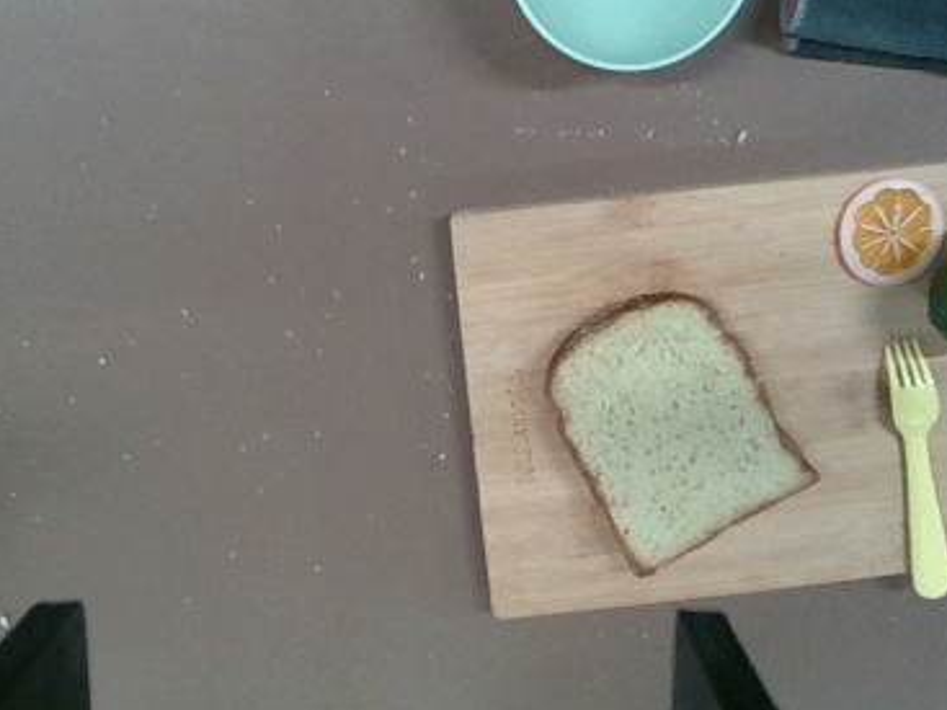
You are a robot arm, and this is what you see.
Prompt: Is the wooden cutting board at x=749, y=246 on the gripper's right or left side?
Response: Right, no doubt.

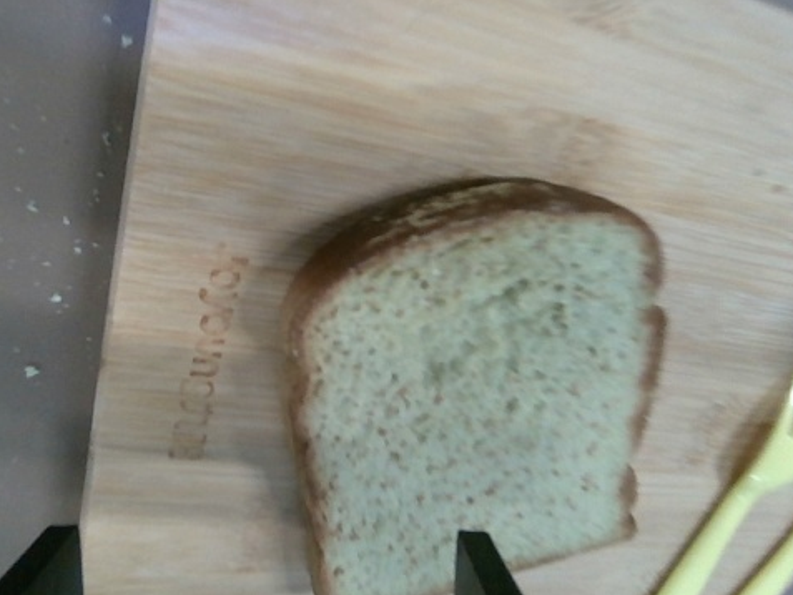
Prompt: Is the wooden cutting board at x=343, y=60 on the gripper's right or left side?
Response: Right, no doubt.

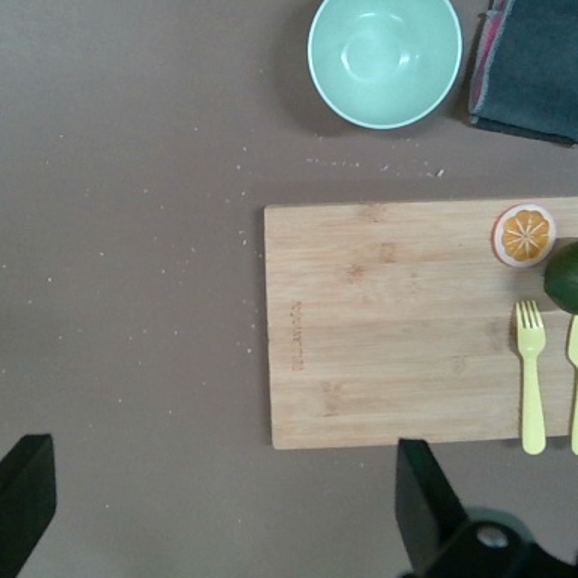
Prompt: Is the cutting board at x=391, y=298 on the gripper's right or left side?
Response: Right, no doubt.

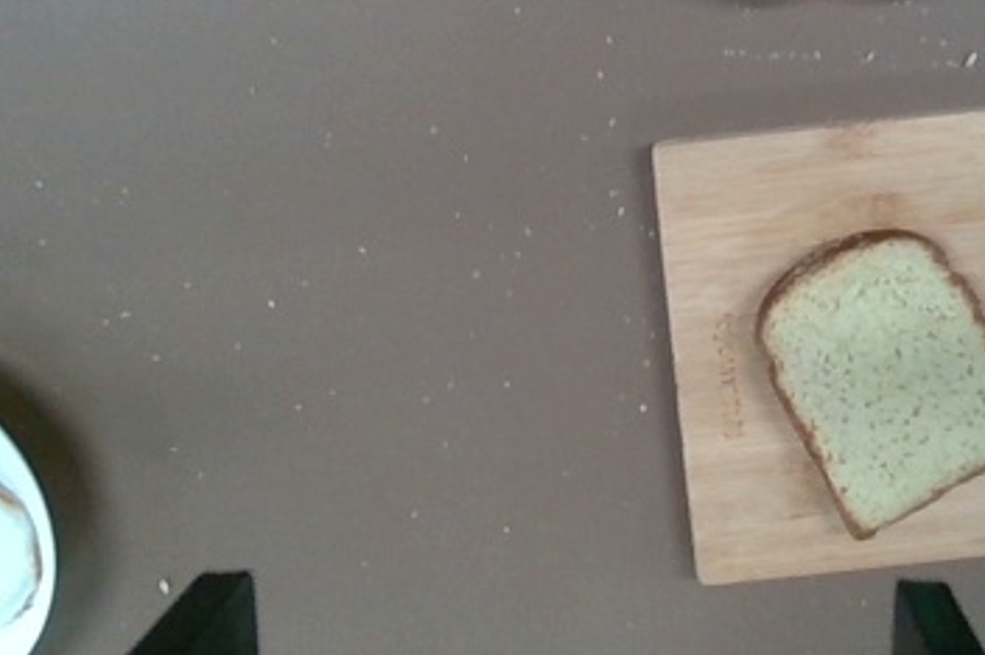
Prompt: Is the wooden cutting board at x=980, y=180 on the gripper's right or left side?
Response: Right, no doubt.

